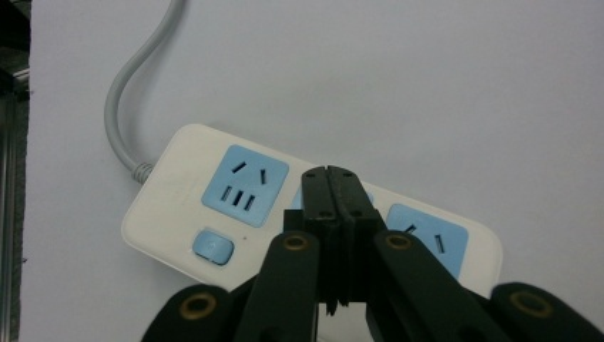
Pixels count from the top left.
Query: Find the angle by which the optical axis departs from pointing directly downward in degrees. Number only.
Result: 22
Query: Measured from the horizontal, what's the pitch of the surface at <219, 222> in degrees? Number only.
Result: 1
